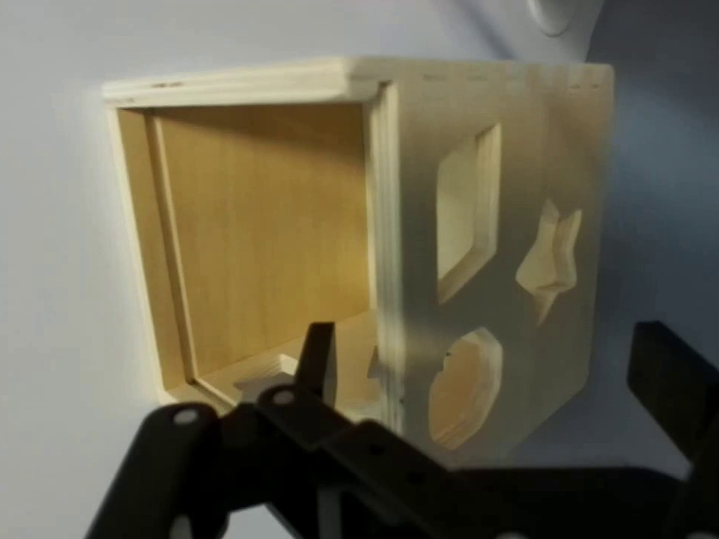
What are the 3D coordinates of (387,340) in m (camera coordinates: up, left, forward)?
(-0.019, -0.008, 0.147)

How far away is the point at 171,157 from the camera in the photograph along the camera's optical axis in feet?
0.748

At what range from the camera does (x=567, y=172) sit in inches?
7.56

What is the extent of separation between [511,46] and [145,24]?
0.258 metres

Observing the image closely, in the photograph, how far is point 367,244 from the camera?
31.8 cm

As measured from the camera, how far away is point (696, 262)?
0.419m

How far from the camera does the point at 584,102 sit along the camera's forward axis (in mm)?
189

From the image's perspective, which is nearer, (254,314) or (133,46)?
(133,46)

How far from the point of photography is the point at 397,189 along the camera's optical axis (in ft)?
0.426

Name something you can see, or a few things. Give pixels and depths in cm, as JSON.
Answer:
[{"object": "wooden box", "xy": [395, 255], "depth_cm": 13.6}, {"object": "white table", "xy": [13, 299], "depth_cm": 20.2}]

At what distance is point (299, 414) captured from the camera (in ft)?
0.361

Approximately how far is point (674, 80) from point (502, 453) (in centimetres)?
36.8

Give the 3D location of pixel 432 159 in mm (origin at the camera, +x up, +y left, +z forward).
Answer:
(28, -18, 136)

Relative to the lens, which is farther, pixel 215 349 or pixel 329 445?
pixel 215 349

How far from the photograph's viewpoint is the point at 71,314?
21.7 cm

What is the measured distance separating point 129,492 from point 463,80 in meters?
0.115

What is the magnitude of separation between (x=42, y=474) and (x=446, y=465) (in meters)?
0.159

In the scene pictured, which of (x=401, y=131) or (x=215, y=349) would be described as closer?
(x=401, y=131)
